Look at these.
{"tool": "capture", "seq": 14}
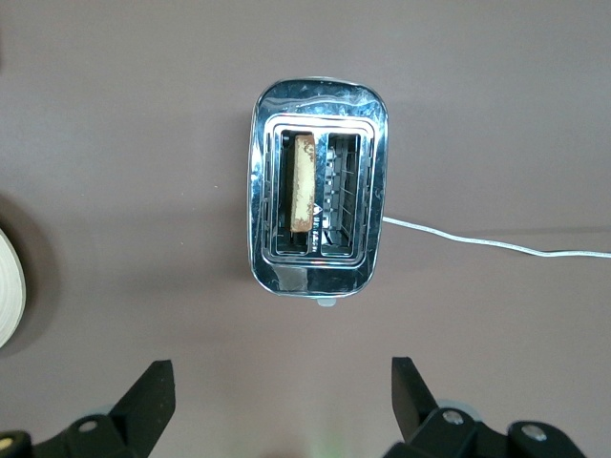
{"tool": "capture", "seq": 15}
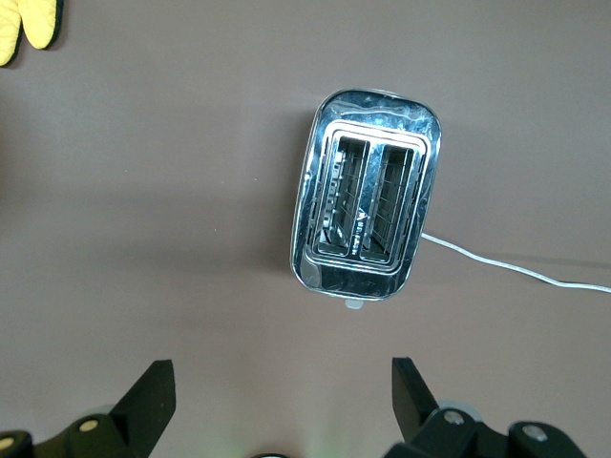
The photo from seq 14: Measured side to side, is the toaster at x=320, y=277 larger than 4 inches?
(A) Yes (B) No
A
